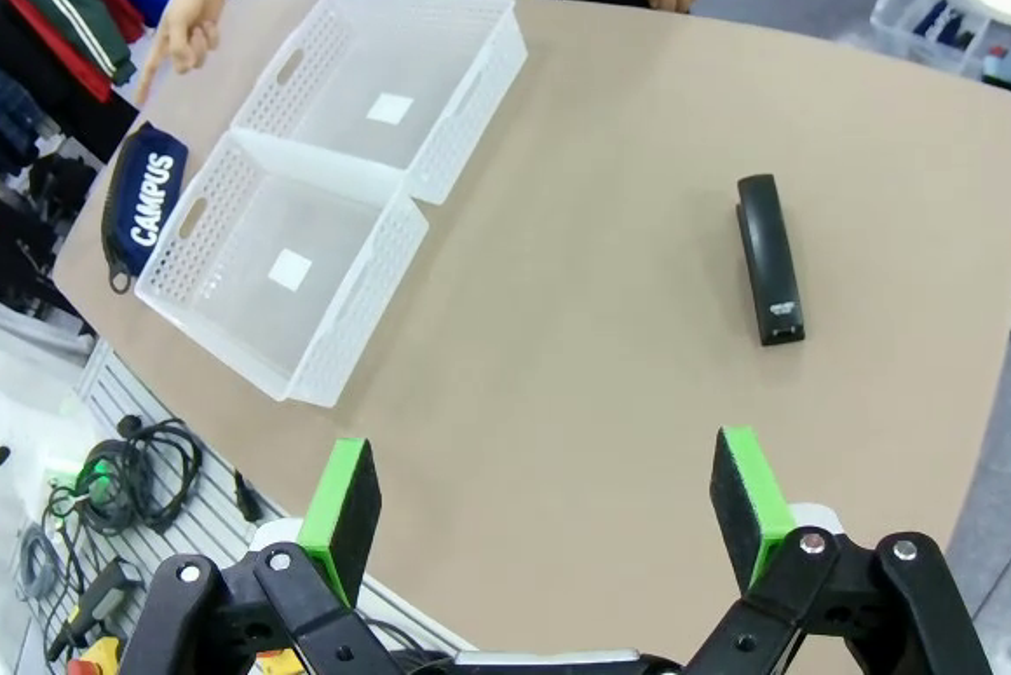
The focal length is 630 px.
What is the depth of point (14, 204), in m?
2.258
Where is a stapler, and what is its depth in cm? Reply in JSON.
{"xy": [773, 262], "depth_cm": 41.8}
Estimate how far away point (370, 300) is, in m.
0.542
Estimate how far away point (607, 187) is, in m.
0.541
